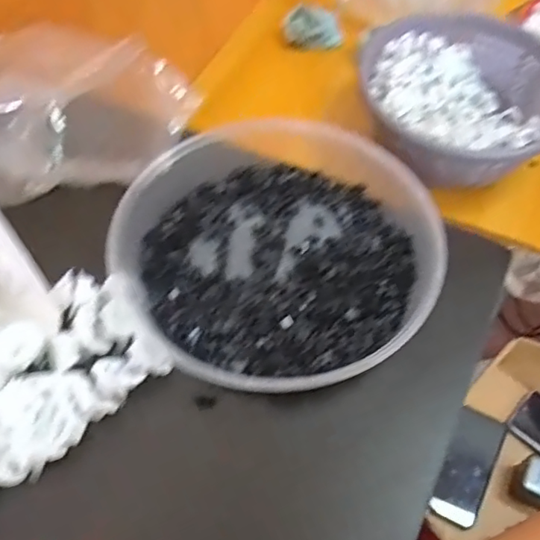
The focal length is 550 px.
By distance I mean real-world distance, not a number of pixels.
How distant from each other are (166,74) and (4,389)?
0.887ft

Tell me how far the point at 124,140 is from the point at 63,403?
22.1 centimetres

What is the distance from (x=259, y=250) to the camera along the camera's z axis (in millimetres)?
438

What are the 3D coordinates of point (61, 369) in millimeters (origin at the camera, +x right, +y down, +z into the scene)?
(-138, 68, 372)

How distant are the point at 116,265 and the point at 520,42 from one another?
74.8 cm

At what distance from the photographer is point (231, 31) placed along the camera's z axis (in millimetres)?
1034

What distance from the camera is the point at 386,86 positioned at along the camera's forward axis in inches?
31.83

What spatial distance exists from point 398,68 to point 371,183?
0.437 meters

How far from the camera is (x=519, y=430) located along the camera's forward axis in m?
0.750

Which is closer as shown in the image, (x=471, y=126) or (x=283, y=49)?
(x=471, y=126)

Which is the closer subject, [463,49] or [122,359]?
[122,359]

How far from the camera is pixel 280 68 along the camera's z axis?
0.994 meters

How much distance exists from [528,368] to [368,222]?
0.488 meters

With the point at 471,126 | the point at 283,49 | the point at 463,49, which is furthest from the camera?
the point at 283,49

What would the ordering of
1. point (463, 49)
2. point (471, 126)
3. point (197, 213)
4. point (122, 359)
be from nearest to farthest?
point (122, 359)
point (197, 213)
point (471, 126)
point (463, 49)

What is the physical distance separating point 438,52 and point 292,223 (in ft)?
1.752

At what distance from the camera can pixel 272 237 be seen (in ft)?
1.488

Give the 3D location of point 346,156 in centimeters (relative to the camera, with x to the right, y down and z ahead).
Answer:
(6.2, -8.6, 46.1)

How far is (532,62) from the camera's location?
869 millimetres

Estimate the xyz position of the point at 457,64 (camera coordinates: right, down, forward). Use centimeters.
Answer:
(28.5, -29.9, 88.6)

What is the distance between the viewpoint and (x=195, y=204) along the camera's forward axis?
459 millimetres

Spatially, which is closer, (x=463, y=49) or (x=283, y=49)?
(x=463, y=49)

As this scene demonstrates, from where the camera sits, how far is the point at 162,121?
0.475 meters
